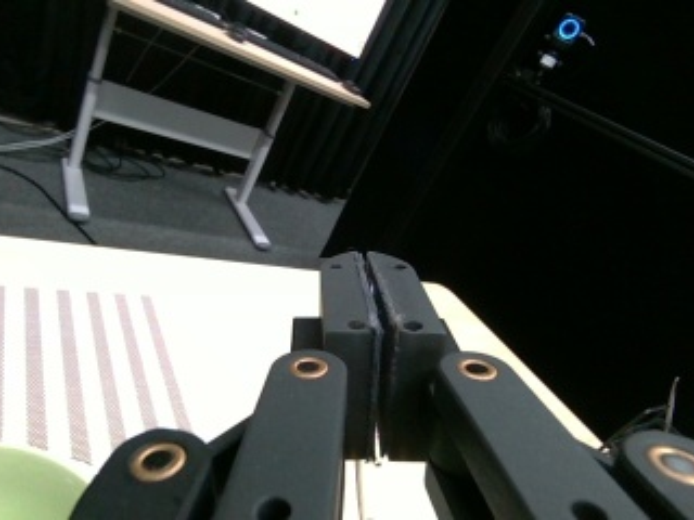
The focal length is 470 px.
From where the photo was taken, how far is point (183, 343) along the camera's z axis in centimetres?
39.4

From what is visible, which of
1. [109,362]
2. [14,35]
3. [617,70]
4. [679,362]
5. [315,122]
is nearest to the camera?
[109,362]

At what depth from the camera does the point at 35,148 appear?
185.9 cm

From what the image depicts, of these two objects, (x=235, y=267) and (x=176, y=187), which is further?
(x=176, y=187)

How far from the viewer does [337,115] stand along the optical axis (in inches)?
102.27

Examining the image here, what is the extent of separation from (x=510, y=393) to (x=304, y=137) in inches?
104.32

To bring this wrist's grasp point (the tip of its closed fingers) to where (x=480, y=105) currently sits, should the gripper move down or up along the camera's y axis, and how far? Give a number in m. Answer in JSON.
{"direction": "up", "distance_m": 0.543}

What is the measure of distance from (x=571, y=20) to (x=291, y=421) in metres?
1.806

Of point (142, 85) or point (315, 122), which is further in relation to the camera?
point (315, 122)

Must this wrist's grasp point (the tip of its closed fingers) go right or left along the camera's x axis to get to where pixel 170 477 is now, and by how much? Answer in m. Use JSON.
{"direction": "left", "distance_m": 0.023}

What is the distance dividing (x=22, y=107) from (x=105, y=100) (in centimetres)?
49.0

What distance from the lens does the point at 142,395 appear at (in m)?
0.331

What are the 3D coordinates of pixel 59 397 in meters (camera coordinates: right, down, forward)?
(-0.189, 0.091, 0.298)

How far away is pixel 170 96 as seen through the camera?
2.073 meters

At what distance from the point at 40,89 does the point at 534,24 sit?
1934 mm

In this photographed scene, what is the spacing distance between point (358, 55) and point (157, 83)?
0.906 m

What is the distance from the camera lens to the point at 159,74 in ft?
6.526

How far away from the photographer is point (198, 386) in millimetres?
363

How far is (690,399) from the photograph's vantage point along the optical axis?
1227mm

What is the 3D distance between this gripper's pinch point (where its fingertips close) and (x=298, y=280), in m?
0.470

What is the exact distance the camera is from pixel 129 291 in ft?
1.363

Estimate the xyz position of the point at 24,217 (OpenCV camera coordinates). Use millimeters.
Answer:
(-1059, -139, 1480)

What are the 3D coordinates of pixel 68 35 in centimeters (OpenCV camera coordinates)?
(-112.9, -90.9, 183.1)

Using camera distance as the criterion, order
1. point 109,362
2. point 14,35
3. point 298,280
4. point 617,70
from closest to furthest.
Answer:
point 109,362 < point 298,280 < point 617,70 < point 14,35

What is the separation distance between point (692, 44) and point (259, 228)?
1.624m

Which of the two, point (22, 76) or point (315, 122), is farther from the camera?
point (315, 122)

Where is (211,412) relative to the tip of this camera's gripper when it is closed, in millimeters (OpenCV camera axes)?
(-106, 108, 235)
